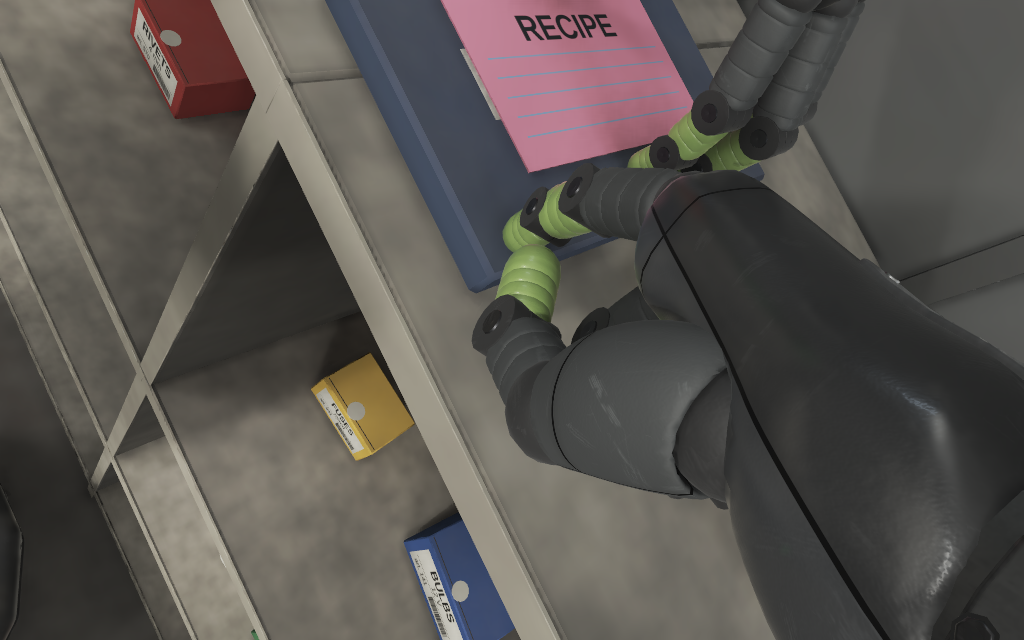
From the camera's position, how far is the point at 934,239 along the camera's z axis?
0.397 metres

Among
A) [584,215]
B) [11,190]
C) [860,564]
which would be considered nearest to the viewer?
[860,564]

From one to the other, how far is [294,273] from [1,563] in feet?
2.273

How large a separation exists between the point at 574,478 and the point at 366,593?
0.380 metres

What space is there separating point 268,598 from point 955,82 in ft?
1.862

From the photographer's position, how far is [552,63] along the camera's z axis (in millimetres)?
266

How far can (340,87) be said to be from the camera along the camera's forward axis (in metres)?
0.225

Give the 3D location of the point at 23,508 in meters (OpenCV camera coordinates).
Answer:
(-0.751, 0.290, 1.003)

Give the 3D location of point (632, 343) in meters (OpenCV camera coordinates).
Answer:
(0.020, 0.004, 0.106)

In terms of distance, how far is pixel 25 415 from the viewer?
104.2cm

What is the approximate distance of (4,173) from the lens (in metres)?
0.782

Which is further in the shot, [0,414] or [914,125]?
[0,414]

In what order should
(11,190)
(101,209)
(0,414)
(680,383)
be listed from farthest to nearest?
(0,414) > (11,190) > (101,209) > (680,383)

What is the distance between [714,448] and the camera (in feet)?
0.307

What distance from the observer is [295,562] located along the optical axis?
51.3 cm

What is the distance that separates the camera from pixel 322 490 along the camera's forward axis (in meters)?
0.542

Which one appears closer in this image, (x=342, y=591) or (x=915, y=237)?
(x=915, y=237)

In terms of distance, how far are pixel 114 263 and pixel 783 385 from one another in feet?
1.811

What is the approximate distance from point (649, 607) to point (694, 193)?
16.0 centimetres

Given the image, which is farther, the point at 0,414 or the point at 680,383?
the point at 0,414

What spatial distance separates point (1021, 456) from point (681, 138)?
19.5 cm

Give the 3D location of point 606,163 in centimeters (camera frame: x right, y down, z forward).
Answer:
(3.9, -6.4, 26.8)

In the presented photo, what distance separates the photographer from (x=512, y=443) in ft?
0.710
